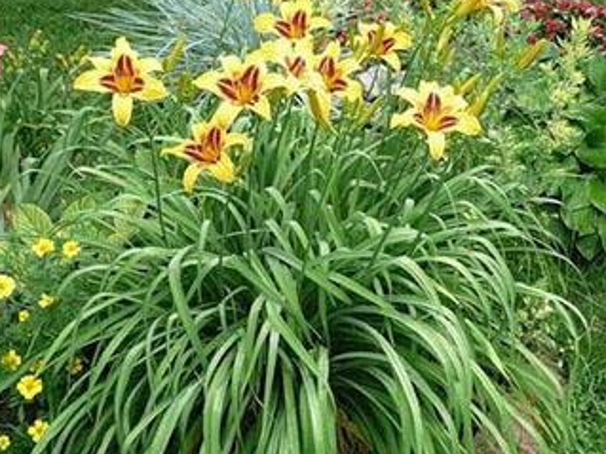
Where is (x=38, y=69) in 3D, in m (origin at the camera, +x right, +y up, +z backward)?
(-0.86, 0.52, -3.33)

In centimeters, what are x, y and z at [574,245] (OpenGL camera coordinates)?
(90, -6, -336)

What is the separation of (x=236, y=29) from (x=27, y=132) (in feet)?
4.39

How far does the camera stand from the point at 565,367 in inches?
112

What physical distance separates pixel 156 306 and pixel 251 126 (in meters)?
0.51

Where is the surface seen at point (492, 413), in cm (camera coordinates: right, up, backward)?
(45, -44, -239)

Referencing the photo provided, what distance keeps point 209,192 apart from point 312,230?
25 cm

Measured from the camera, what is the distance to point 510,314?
227 cm

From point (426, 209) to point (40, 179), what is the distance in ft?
3.80

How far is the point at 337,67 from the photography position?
6.48 feet

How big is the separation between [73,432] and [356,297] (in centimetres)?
71

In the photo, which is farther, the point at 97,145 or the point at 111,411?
the point at 97,145

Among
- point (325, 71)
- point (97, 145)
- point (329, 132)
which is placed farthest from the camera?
point (97, 145)

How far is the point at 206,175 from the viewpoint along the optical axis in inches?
97.1

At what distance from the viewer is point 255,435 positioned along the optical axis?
214cm

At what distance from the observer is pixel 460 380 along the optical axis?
2.05 metres

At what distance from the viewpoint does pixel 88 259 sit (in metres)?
2.46

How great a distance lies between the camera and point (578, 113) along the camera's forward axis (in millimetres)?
3291

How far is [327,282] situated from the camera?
6.92 ft

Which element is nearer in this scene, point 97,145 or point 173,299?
point 173,299

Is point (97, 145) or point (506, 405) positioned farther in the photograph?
point (97, 145)

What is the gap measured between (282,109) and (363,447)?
2.86 ft

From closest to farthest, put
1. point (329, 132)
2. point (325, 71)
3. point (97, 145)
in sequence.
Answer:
point (325, 71) → point (329, 132) → point (97, 145)
